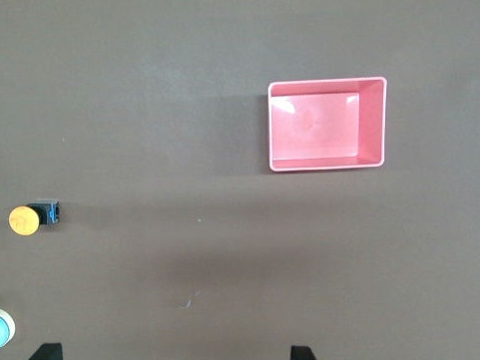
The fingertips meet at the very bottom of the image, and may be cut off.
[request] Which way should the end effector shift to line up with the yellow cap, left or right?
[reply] left
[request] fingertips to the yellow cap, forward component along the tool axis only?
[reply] 13.6 inches
